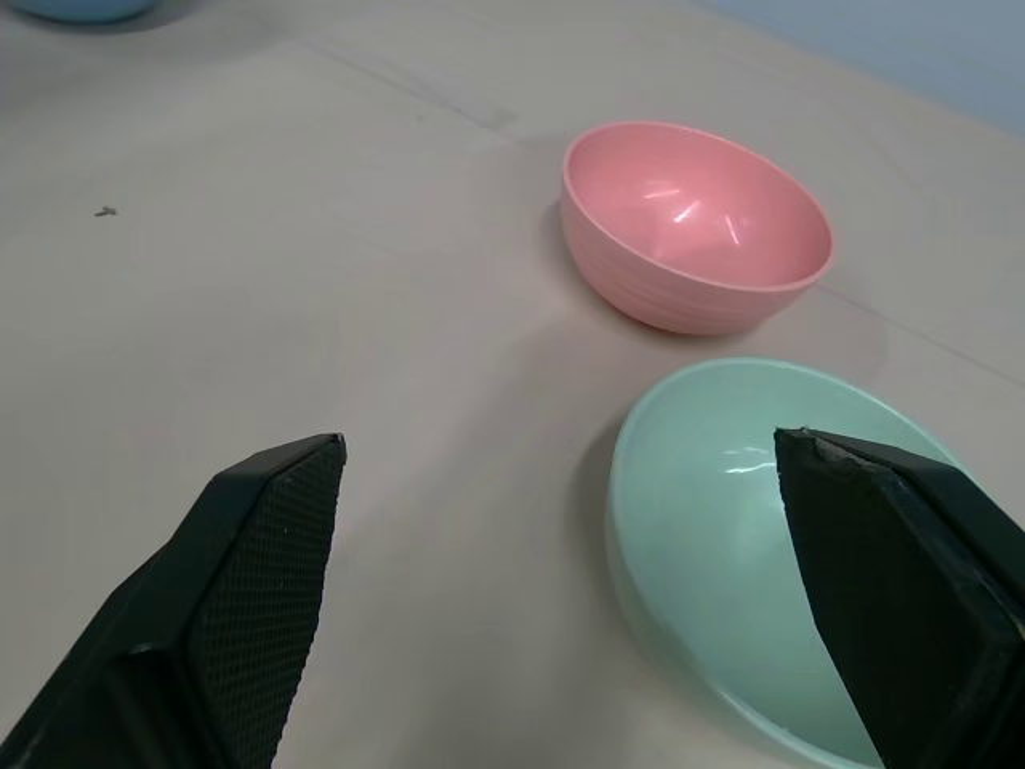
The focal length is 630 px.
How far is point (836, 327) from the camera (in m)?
0.33
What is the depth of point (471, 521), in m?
0.22
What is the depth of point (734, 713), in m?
0.15
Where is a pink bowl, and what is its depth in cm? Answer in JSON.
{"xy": [689, 231], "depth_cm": 33.7}
